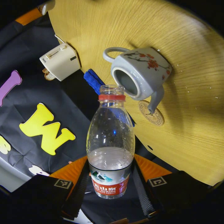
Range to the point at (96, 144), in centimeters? 10.0 cm
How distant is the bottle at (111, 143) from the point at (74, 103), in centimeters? 53.6 cm
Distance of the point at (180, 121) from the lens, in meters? 0.179 m
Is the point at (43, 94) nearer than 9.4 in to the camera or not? No
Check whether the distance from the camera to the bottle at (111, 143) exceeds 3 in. Yes
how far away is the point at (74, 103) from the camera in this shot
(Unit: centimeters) 57.3 cm
